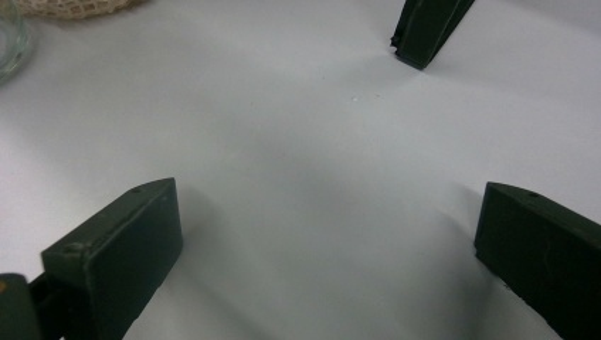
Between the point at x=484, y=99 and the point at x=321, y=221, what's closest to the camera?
The point at x=321, y=221 is the nearer one.

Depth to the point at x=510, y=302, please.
3.7 inches or so.

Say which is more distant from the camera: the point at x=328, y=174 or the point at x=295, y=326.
The point at x=328, y=174 is the farther one.

